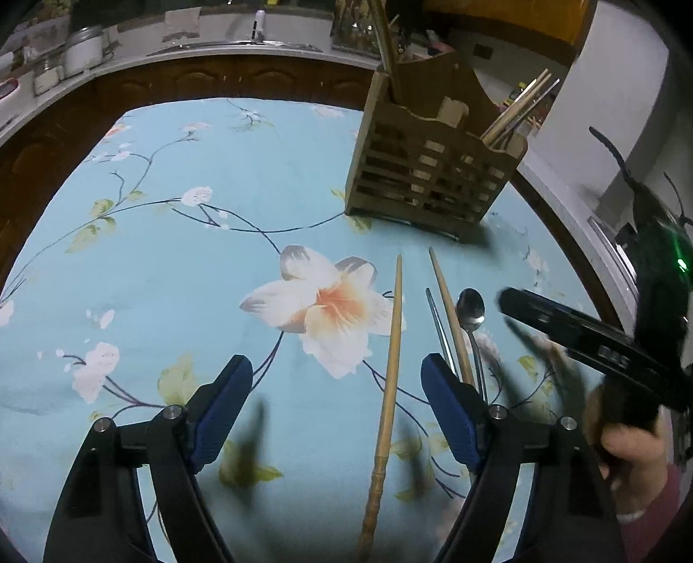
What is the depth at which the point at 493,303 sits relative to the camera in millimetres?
243

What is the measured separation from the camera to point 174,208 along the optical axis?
21.1 centimetres

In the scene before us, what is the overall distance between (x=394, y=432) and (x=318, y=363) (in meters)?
0.065

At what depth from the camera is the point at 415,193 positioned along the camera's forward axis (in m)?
0.243

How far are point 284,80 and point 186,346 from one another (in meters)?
1.204

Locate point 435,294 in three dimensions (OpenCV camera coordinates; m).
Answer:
(0.077, 0.011, 0.227)

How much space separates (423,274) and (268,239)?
13.7cm

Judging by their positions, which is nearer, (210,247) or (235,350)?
(235,350)

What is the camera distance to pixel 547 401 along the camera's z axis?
0.616 feet

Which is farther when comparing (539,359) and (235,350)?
(539,359)

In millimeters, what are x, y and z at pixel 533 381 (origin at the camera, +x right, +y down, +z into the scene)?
(175, 92, 197)

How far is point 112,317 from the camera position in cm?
13.6

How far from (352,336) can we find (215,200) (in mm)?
177

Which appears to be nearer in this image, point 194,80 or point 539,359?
point 539,359

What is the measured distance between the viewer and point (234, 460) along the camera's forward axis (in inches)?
4.55

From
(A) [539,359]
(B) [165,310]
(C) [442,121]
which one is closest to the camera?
(B) [165,310]

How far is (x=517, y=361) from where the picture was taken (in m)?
0.207

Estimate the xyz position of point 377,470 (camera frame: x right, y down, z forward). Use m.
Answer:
(0.020, 0.111, 0.132)

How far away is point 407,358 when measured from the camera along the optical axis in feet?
0.601

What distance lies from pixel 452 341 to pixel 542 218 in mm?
457

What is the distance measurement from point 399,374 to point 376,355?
0.82 inches

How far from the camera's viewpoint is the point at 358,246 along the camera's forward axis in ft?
0.779

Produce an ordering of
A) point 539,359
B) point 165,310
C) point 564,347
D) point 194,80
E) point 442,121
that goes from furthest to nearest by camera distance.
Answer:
point 194,80 > point 564,347 > point 539,359 > point 442,121 > point 165,310
